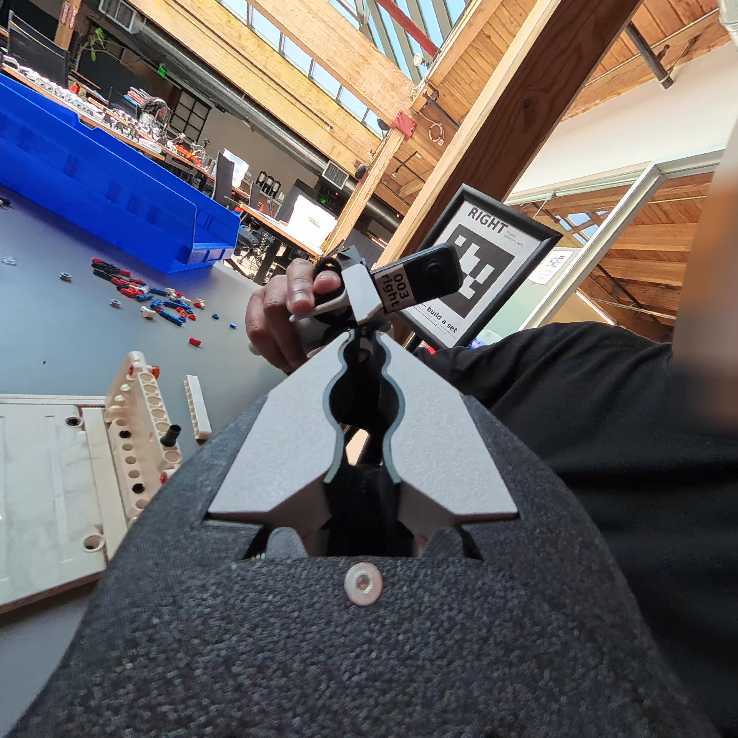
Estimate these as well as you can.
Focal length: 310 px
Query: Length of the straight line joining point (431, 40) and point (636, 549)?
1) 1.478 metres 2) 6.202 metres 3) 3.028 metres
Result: 2) 6.202 metres
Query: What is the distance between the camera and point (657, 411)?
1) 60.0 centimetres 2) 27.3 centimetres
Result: 2) 27.3 centimetres
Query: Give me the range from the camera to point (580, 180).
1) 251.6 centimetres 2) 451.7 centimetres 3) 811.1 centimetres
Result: 1) 251.6 centimetres
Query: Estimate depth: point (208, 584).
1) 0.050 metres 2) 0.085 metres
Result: 1) 0.050 metres
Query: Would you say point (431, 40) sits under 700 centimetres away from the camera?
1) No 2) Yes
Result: 2) Yes
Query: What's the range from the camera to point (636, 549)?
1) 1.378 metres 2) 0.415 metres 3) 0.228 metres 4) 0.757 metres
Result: 3) 0.228 metres
